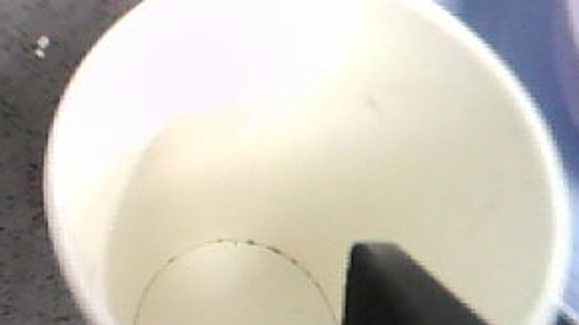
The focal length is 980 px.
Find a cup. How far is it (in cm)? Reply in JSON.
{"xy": [286, 110], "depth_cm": 21.4}
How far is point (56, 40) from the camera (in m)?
0.34
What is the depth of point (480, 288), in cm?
17.4
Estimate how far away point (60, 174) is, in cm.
17.1
